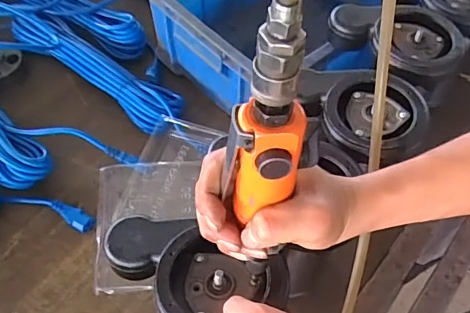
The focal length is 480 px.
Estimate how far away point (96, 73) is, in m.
0.721
